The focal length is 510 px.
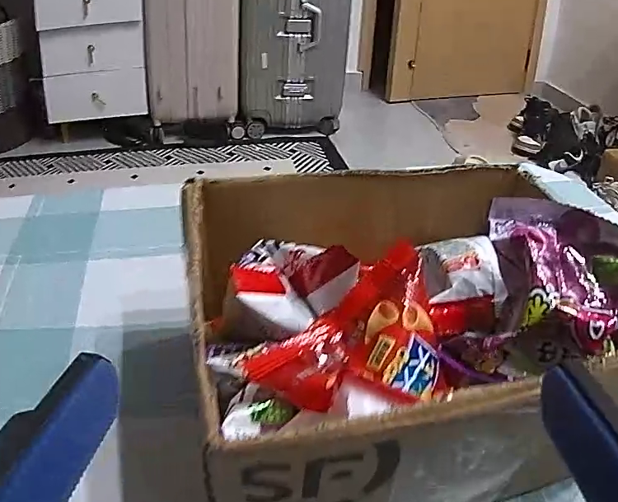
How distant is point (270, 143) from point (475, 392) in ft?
5.544

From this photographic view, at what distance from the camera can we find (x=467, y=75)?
99.41 inches

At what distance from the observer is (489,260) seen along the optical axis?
24.3cm

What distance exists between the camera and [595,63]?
89.69 inches

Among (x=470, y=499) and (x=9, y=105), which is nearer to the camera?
(x=470, y=499)

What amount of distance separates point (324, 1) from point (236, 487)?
1.752m

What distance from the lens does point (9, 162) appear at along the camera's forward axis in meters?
1.556

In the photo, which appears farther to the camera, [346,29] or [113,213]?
[346,29]

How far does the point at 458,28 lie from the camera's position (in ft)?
7.777

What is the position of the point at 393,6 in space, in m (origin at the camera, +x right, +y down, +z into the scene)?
(0.406, -1.194, 2.248)

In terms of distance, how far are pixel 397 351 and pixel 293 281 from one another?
6.5 centimetres

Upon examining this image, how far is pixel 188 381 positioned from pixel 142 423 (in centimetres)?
4.1

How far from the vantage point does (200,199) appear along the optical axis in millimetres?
265

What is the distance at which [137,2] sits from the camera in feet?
4.881

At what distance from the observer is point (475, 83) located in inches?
101.20

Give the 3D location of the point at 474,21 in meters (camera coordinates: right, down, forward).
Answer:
(0.868, -1.205, 2.379)

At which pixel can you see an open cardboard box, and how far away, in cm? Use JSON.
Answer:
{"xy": [328, 488], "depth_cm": 17.1}

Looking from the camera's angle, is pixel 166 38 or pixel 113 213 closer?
pixel 113 213
